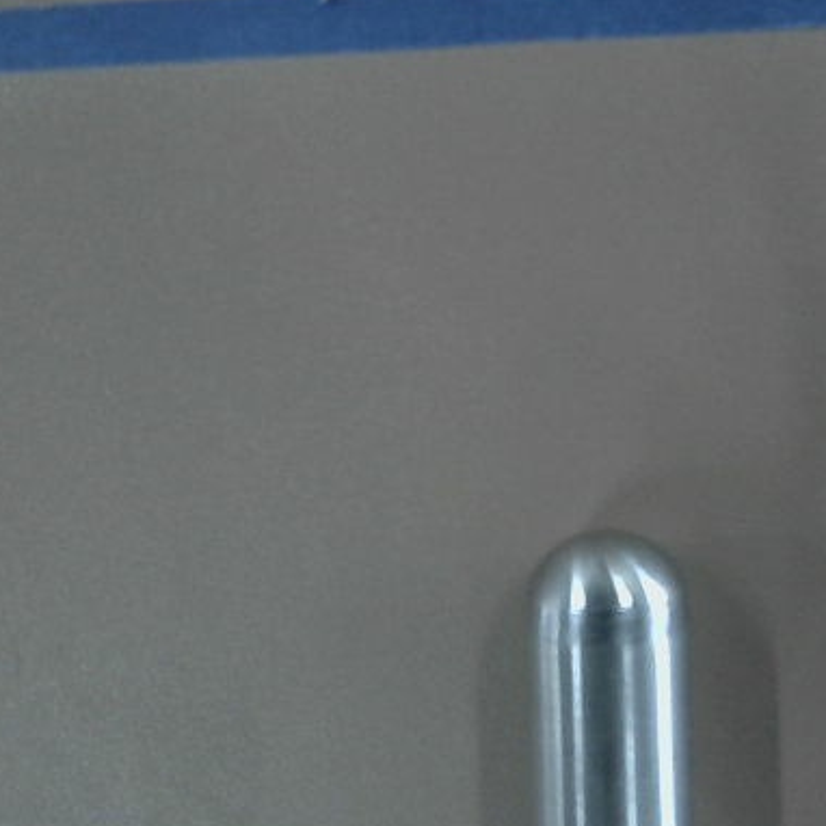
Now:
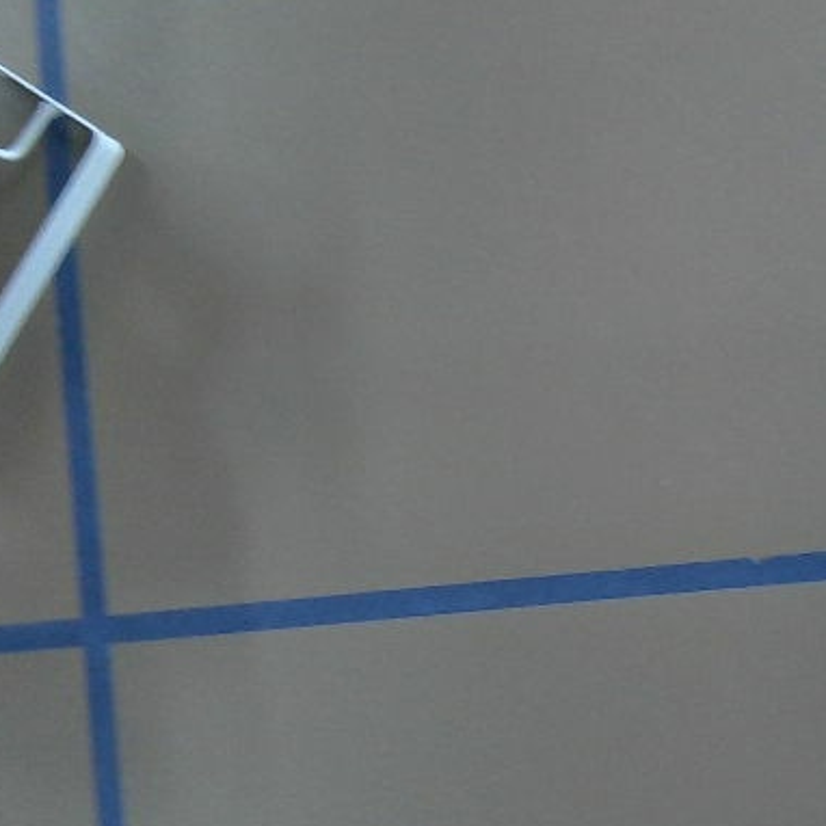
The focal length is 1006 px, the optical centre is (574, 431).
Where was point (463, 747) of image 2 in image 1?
out of view
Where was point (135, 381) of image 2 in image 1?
out of view
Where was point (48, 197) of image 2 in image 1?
out of view
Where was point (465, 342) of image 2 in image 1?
out of view
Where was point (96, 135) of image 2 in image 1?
out of view
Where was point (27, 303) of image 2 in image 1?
out of view
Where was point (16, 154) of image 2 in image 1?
out of view
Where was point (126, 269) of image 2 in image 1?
out of view
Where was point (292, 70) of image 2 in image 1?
out of view
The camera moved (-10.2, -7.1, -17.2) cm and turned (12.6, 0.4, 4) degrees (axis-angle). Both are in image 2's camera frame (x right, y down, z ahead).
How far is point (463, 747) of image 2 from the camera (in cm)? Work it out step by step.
Match in image 1: out of view, so can't triangulate
Estimated depth ≈ 34.4 cm
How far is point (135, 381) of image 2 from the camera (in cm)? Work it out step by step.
Match in image 1: out of view, so can't triangulate
Estimated depth ≈ 36.7 cm
